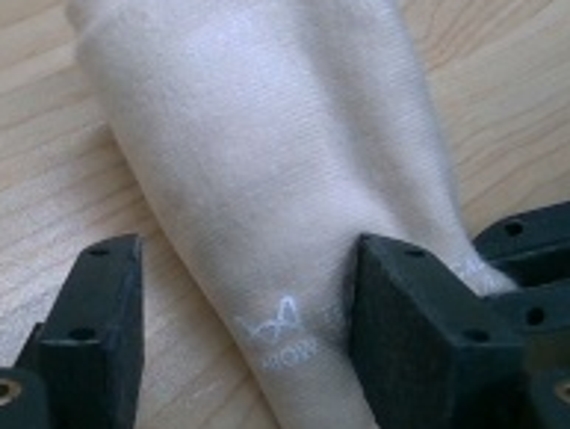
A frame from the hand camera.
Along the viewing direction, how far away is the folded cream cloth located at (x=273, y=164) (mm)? 93
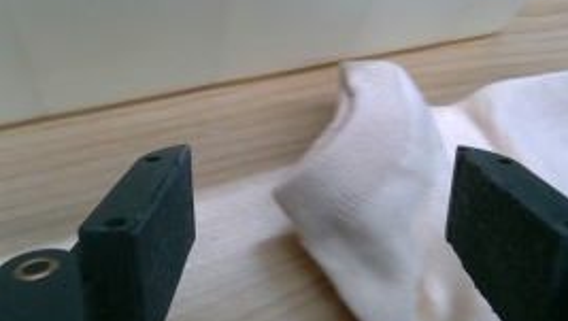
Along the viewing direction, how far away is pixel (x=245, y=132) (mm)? 167
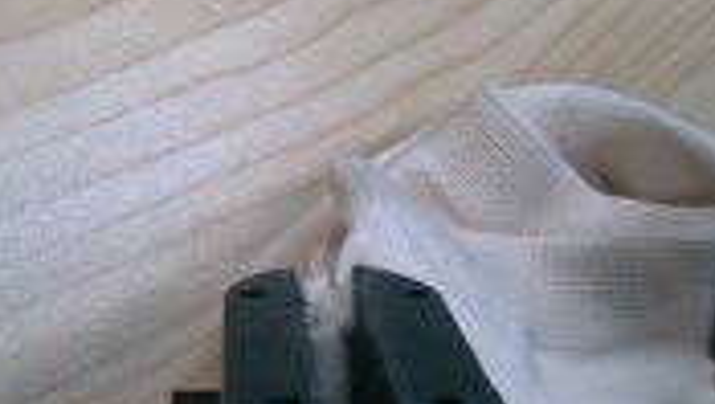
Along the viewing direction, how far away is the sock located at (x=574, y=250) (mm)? 133
